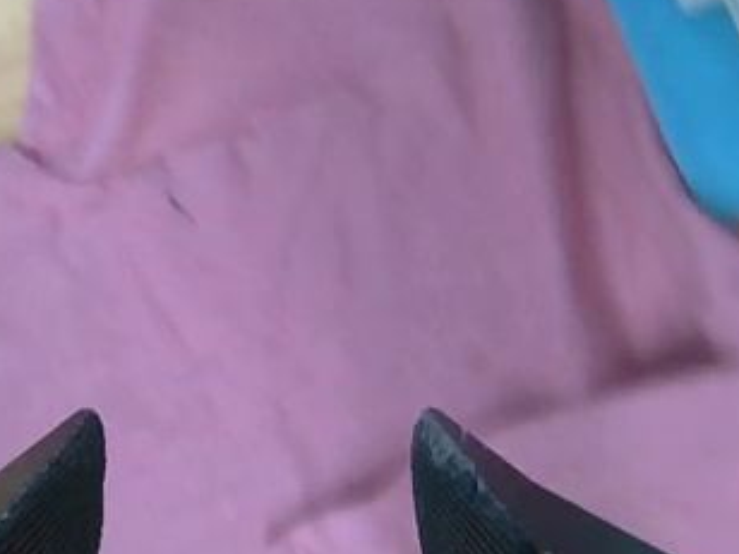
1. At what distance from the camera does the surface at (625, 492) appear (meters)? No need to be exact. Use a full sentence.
Looking through the camera, the surface at (625, 492) is about 0.30 m away.
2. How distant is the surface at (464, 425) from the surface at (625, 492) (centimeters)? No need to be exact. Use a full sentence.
In the real scene, the surface at (625, 492) and the surface at (464, 425) are separated by 5 cm, point to point.
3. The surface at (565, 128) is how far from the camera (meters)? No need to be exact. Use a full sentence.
The distance from the camera to the surface at (565, 128) is 0.29 m.
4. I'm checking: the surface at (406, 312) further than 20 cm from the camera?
yes
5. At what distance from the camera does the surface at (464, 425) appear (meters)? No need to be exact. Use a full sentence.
The estimated depth of the surface at (464, 425) from the camera is 0.31 m.
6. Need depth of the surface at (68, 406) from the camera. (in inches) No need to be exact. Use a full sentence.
Looking through the camera, the surface at (68, 406) is about 14 in away.
